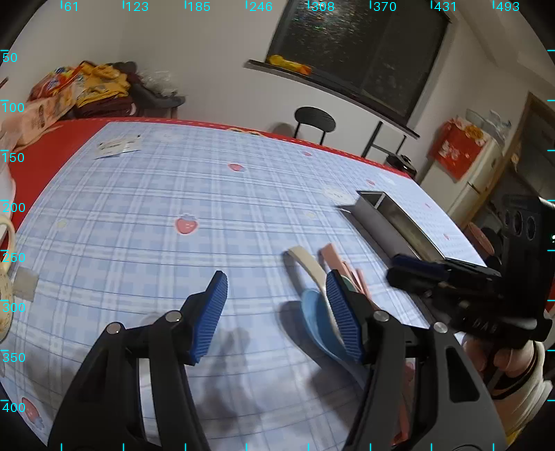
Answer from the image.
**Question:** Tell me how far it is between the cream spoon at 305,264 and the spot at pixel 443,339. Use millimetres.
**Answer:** 163

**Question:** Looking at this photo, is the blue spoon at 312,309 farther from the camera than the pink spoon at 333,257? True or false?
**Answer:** False

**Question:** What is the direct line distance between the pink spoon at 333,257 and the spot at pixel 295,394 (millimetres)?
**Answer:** 155

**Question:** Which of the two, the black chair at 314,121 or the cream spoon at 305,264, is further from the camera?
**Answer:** black chair

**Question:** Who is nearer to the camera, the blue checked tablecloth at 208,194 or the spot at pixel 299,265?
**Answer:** spot at pixel 299,265

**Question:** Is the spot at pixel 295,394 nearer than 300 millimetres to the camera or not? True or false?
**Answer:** True

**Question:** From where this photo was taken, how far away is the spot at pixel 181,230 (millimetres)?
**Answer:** 214

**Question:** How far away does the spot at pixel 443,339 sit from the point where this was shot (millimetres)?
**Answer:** 51

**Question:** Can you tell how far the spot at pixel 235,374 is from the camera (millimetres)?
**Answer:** 127

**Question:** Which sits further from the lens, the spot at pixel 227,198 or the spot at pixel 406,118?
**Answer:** spot at pixel 406,118

